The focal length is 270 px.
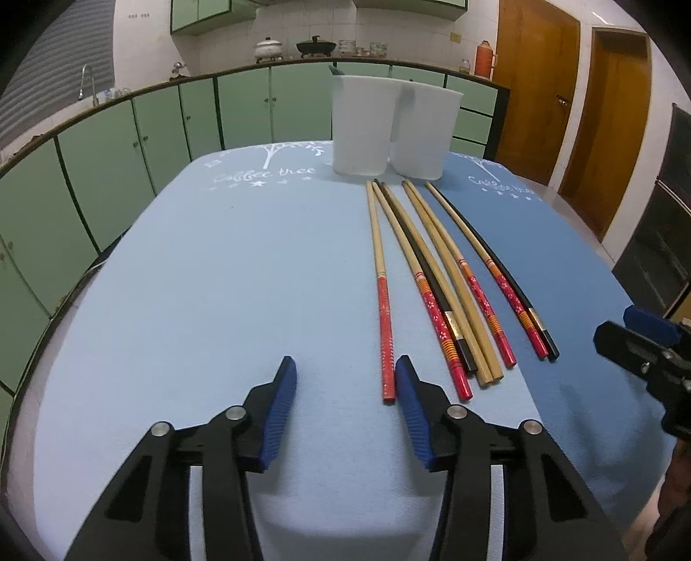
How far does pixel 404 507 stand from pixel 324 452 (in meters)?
0.04

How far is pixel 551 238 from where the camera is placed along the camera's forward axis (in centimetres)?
23.7

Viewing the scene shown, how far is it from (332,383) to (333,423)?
20 millimetres

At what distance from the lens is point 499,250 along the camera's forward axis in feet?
0.68

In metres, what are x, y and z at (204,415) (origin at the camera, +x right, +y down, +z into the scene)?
(-0.069, 0.059, 0.106)

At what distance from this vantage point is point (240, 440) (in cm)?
6.6

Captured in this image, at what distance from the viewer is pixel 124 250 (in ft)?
0.63

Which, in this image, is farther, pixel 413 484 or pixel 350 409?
pixel 350 409

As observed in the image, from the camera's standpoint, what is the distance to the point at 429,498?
0.277ft

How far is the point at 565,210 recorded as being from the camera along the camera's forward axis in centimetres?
163.1

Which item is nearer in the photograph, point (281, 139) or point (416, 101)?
point (416, 101)

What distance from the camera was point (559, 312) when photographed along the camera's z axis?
159 millimetres

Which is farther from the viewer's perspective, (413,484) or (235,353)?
(235,353)

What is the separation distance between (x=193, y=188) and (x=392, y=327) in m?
0.30

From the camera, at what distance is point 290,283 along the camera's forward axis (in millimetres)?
169

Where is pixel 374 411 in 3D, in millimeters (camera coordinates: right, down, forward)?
(13, 55, 114)

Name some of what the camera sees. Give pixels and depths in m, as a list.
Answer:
- light blue cloth [194,281]: 0.167 m

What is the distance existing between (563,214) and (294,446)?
95.63 inches
